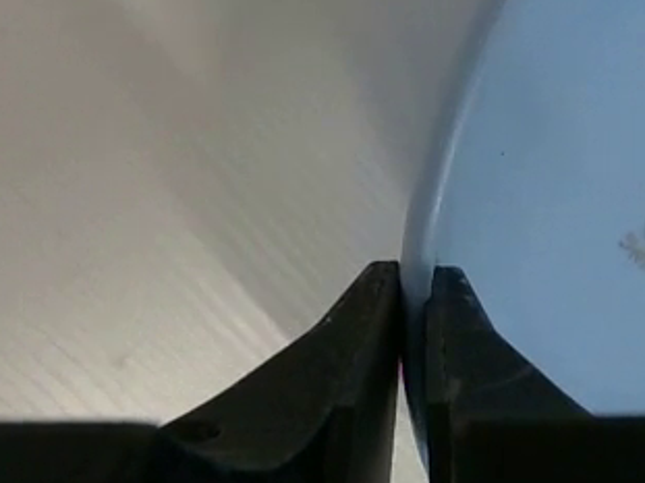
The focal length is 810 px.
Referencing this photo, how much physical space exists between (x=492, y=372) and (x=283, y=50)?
4.90 inches

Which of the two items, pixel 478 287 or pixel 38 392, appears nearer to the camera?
pixel 478 287

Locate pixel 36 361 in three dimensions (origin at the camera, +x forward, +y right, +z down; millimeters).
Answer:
(210, -67, 28)

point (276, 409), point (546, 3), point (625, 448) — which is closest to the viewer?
point (625, 448)

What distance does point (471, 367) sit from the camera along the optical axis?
0.092 metres

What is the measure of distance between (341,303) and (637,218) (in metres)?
0.088

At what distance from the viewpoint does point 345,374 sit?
0.304 ft

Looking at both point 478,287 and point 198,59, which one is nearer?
point 478,287

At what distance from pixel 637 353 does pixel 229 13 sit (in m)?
0.127

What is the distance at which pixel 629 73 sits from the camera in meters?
0.157

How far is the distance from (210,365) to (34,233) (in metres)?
0.054

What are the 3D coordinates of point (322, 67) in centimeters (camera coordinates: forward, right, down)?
(19.8, 0.0, -4.2)

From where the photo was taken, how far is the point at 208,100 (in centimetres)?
19.8

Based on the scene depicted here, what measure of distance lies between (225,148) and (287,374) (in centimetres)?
11.6

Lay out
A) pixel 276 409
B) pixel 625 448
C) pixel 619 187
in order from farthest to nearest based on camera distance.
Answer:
1. pixel 619 187
2. pixel 276 409
3. pixel 625 448

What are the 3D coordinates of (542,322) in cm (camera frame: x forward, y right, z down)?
(17.2, 4.8, 1.8)

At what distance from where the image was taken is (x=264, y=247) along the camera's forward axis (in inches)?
8.33

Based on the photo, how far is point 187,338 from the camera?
8.49 inches

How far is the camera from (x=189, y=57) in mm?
194

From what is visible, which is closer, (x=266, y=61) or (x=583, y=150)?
(x=583, y=150)

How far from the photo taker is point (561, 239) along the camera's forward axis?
0.167 m

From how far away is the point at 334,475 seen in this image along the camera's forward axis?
65 millimetres

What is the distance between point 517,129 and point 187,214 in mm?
89
